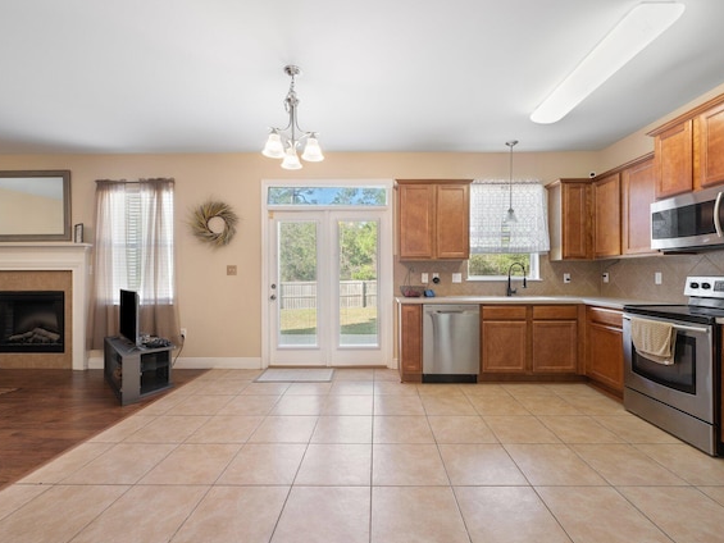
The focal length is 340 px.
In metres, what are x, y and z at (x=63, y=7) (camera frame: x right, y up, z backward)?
(-1.75, 1.56, -2.07)

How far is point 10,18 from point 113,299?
119 inches

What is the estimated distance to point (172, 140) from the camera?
3.98 meters

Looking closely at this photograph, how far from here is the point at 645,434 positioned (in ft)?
8.12

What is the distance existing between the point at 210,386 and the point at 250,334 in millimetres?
821

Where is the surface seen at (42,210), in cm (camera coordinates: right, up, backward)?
(-406, 77, -449)

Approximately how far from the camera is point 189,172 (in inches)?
173

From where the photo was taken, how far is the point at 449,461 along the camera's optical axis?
2.16 m

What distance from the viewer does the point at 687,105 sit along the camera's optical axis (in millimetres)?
3070

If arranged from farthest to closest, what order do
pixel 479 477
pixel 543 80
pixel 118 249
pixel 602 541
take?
1. pixel 118 249
2. pixel 543 80
3. pixel 479 477
4. pixel 602 541

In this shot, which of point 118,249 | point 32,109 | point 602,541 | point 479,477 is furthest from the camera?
point 118,249

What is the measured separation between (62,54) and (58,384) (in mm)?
3264

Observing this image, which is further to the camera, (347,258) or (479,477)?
(347,258)

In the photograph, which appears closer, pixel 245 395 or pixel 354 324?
pixel 245 395

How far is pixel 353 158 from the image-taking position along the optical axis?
4.32m

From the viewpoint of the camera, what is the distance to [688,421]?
7.55 ft

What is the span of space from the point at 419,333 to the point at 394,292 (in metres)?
0.72

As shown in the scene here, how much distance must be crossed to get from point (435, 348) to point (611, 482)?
1.93m

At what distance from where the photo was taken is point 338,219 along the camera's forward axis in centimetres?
432

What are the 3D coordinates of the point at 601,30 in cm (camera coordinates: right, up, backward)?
(153, 154, -216)

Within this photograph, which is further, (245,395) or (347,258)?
(347,258)

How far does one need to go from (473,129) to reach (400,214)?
3.88 ft

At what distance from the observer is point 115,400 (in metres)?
3.32
